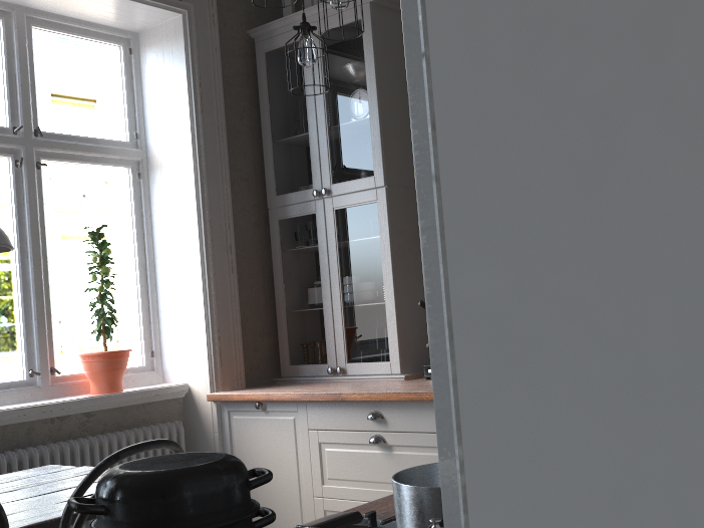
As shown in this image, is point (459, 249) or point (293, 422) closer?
point (459, 249)

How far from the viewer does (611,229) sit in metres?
0.36

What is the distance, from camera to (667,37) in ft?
1.13

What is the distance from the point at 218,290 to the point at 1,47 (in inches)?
60.1

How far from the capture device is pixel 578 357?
1.21 feet

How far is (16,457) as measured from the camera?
3777 millimetres

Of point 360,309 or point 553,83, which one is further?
point 360,309

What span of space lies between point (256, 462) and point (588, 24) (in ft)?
13.2

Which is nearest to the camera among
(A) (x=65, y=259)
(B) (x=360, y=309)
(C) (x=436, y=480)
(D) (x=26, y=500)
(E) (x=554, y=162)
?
(E) (x=554, y=162)

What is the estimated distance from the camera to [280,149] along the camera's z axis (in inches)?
186

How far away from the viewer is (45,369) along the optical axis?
13.7 ft

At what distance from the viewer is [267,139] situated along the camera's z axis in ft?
15.7

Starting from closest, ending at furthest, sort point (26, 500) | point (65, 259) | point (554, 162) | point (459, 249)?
point (554, 162), point (459, 249), point (26, 500), point (65, 259)

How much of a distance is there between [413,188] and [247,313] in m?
1.09

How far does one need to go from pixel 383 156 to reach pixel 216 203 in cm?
91

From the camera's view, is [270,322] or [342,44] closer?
[342,44]

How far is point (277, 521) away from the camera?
13.5ft

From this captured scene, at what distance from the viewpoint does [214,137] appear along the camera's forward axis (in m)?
4.58

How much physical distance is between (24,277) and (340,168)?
1590 mm

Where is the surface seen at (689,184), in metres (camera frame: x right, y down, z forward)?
(0.13, -0.03, 0.34)

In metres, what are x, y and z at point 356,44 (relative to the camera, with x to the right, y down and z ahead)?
(0.02, -1.08, 4.39)

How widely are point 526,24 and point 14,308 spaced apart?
8.16 meters

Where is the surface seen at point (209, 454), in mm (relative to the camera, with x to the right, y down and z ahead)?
(-167, 222, 1035)
